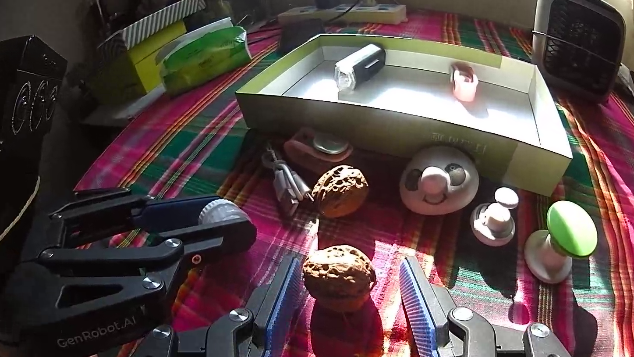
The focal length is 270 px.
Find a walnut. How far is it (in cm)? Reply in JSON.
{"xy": [338, 273], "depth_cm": 10.2}
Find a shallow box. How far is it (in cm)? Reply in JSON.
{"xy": [533, 155], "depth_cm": 12.7}
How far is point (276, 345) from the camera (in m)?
0.074
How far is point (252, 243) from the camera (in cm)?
13.7
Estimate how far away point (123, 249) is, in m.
0.078
